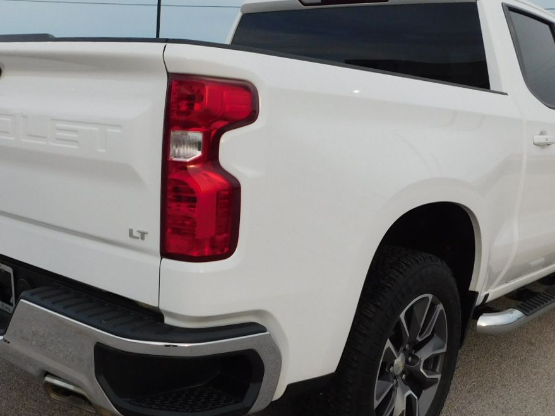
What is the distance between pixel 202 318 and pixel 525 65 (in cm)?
233

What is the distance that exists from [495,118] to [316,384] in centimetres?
142

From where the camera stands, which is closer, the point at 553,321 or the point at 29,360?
the point at 29,360

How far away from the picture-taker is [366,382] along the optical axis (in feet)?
7.53

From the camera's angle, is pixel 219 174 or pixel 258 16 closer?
pixel 219 174

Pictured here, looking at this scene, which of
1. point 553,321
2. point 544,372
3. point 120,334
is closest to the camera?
point 120,334

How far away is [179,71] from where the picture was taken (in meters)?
1.74

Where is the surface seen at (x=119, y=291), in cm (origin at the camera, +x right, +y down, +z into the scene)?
(-44, 23, 188)

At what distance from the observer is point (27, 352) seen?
198 centimetres

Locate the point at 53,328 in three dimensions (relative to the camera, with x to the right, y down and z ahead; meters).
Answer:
(-0.63, 0.34, 1.88)

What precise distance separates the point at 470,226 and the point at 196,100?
1.56 meters

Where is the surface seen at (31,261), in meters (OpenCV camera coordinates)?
(-0.78, 0.17, 2.13)

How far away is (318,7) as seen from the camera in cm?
371

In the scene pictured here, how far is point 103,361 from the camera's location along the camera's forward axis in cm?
181

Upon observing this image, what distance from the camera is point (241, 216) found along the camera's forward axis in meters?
1.80

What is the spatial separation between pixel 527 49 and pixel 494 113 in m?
0.80

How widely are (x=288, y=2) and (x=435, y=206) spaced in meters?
1.73

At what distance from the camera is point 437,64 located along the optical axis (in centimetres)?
333

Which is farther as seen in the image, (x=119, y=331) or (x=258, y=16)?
(x=258, y=16)

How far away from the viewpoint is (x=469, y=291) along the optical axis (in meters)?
3.01

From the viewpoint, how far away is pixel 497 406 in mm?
3278

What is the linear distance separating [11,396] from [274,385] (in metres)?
1.64

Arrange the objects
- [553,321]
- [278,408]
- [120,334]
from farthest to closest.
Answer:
[553,321] → [278,408] → [120,334]
